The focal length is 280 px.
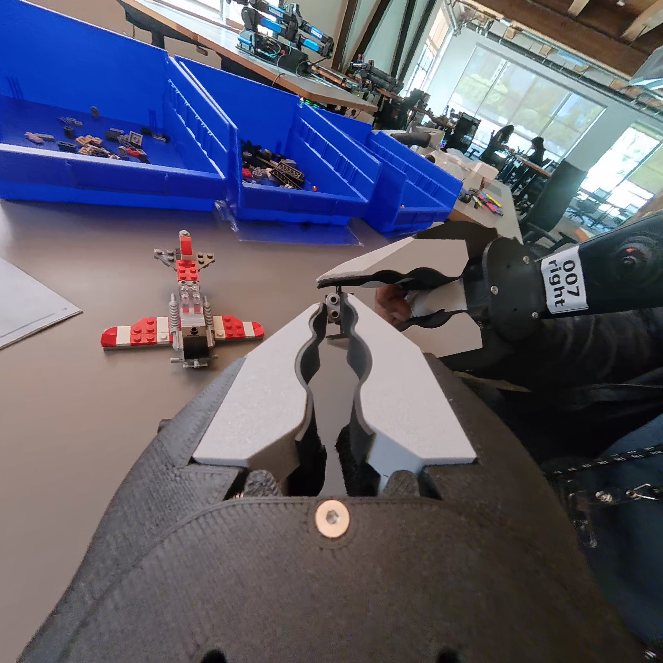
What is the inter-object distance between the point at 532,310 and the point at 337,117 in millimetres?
597

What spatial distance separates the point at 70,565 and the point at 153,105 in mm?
594

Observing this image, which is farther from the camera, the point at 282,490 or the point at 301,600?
the point at 282,490

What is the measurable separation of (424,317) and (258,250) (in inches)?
8.98

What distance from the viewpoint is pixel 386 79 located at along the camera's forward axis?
10.489 feet

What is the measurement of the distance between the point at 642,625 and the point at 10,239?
50.4 centimetres

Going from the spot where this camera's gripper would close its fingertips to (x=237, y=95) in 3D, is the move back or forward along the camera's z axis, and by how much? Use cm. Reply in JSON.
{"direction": "forward", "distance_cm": 32.6}

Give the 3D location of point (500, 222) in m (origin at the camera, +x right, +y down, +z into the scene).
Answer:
(0.564, -0.365, 0.929)

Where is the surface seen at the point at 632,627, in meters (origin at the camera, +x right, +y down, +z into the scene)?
(0.171, 0.169, 0.158)

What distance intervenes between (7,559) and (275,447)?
0.155m

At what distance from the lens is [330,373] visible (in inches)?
9.88

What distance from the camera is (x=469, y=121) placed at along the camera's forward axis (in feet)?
14.838

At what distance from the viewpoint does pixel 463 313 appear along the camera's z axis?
174mm

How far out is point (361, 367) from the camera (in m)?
0.099

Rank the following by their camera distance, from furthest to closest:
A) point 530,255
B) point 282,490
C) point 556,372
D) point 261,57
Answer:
point 261,57 → point 556,372 → point 530,255 → point 282,490

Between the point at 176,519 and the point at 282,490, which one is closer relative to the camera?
the point at 176,519

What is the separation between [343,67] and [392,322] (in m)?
6.265

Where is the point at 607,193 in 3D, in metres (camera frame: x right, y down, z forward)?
(4.811, -2.410, 4.848)

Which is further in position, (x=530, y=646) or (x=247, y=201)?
(x=247, y=201)

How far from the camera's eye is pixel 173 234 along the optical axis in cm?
30.5

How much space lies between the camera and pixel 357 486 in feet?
0.608

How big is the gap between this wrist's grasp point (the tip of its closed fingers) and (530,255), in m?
0.154

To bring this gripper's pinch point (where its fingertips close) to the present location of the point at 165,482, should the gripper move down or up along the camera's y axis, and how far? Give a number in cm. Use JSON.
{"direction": "down", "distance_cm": 4.9}

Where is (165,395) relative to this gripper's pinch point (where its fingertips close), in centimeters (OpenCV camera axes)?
(-11.3, 6.0, 3.6)

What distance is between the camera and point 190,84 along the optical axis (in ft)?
1.152

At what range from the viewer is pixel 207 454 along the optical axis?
6.5cm

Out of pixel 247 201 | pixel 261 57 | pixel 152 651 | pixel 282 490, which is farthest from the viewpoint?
pixel 261 57
